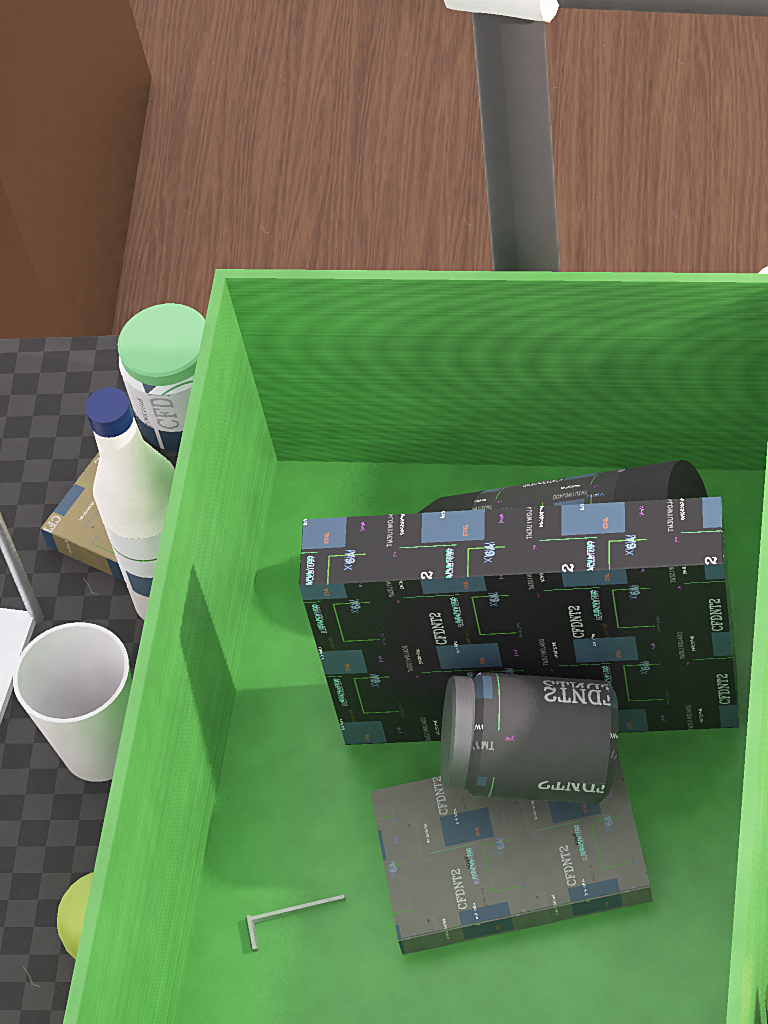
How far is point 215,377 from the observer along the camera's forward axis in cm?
215.7

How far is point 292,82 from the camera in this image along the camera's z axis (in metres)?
3.801

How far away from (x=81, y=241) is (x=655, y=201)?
66.7 centimetres

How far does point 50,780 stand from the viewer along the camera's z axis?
2219mm

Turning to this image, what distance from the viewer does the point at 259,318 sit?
7.250 ft

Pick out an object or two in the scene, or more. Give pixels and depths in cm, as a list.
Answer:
- hex key [284,912]: 212.2 cm
- jar [529,737]: 205.3 cm

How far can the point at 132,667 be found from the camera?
89.18 inches

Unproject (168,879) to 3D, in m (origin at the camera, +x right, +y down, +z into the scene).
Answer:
(-0.142, 0.243, 2.062)

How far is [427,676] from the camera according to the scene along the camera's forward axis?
2119mm

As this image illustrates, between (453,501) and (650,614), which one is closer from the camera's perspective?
(650,614)

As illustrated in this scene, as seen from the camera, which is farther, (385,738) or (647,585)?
(385,738)

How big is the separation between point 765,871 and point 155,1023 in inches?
16.10

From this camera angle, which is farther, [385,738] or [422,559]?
[385,738]

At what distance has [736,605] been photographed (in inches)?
87.35

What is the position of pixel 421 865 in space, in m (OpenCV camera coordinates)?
(0.025, 0.239, 2.109)

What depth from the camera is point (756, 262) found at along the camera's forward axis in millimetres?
3536

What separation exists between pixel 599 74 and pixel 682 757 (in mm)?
1730

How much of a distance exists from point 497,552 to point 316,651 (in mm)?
263
